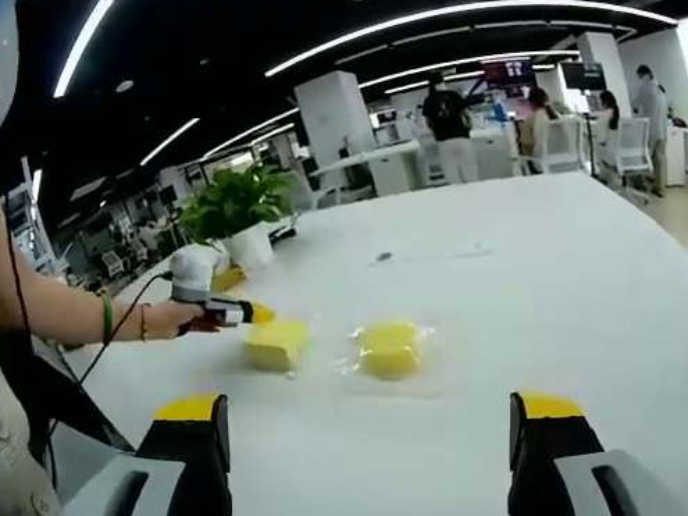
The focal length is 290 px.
Please tell me the depth of the spot at pixel (456, 373) as seen from the camera.
31 cm

Tell me how far into the scene the spot at pixel (346, 29) sits, measured from the camera.
319 cm

What's the distance to the spot at pixel (338, 447) from the camera position?
27 cm

